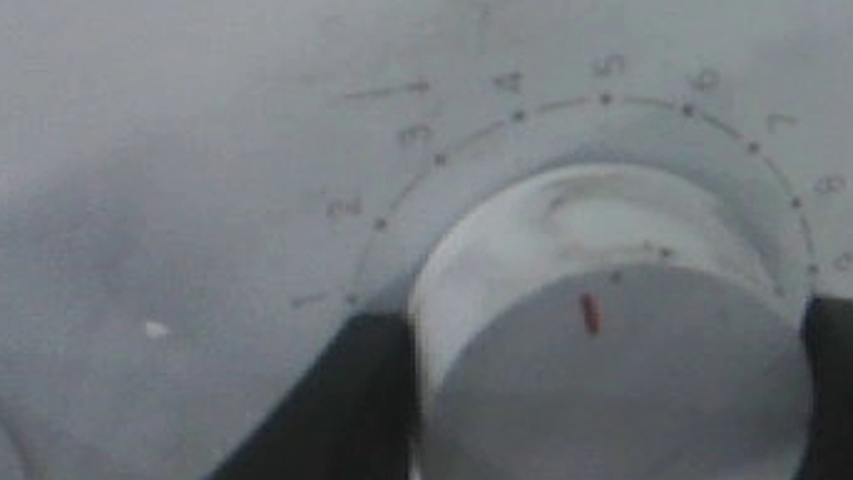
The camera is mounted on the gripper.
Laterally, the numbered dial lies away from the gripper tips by 0.2 cm to the right.
